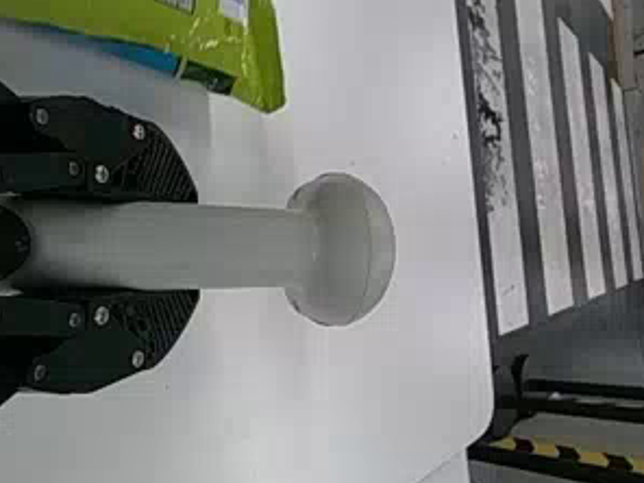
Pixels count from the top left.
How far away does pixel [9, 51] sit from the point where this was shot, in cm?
roughly 21.5 cm
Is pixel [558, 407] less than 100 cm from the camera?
no
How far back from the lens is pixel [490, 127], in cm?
roughly 245.1 cm
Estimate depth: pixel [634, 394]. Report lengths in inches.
roughly 82.8 in
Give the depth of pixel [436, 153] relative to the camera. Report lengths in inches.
roughly 18.7 in
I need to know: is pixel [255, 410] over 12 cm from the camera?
yes
